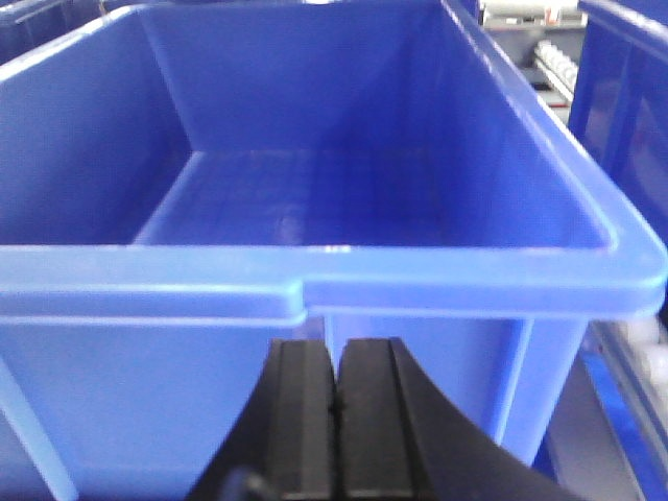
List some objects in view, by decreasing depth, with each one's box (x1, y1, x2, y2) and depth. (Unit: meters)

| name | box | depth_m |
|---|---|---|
| blue plastic bin | [0, 0, 667, 501] | 0.566 |
| blue plastic bin | [569, 0, 668, 241] | 0.491 |

